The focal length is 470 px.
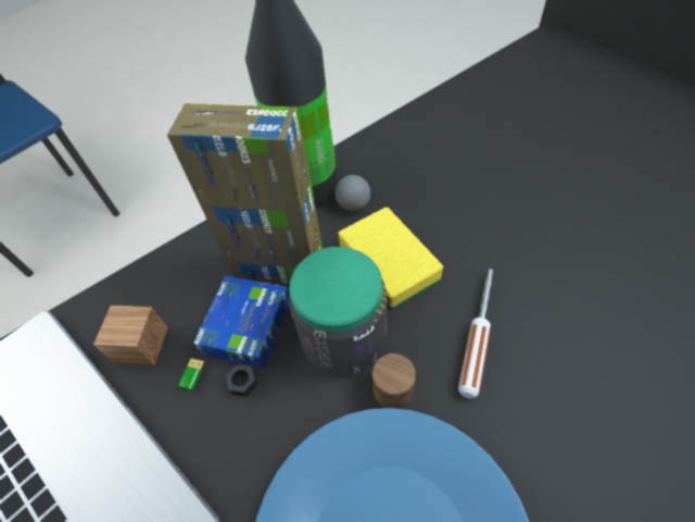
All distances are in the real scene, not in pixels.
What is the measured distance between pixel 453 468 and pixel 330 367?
0.135 m

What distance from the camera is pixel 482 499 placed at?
14.68 inches

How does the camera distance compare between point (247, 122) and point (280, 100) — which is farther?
point (280, 100)

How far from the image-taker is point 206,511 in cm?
38.0

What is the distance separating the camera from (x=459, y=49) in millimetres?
2451

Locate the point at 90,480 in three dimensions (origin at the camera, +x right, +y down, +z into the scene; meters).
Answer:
(-0.221, 0.188, 0.400)

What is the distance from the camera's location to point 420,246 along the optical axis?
50.2 centimetres

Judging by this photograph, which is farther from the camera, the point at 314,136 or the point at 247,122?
the point at 314,136

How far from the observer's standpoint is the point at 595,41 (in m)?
0.751

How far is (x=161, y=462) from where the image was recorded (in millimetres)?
405

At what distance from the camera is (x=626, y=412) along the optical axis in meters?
0.416

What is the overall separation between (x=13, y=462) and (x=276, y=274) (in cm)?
28.7

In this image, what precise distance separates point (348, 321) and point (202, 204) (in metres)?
0.171

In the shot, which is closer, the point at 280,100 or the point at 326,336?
the point at 326,336

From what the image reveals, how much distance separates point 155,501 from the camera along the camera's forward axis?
38.7cm

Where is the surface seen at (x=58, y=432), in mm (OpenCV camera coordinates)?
(-265, 157, 426)

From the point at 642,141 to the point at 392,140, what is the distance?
0.329 m
